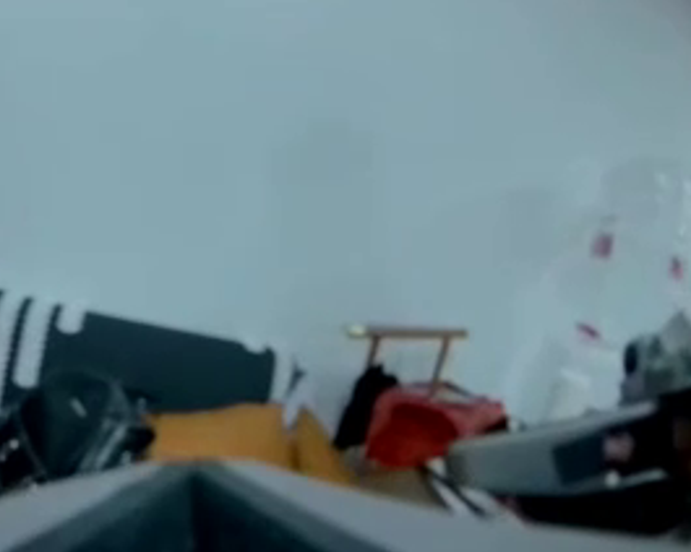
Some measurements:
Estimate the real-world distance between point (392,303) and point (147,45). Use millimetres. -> 774 millimetres.
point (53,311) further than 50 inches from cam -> No.
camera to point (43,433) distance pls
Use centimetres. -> 44 centimetres.
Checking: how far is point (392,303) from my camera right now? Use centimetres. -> 97 centimetres.
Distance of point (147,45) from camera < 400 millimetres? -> No.
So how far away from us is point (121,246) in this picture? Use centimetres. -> 67 centimetres.
